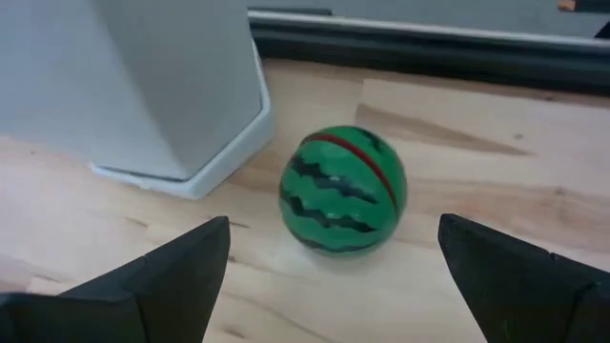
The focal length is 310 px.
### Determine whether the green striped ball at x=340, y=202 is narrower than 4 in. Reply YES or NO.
YES

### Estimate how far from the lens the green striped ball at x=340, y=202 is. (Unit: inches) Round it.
about 5 in

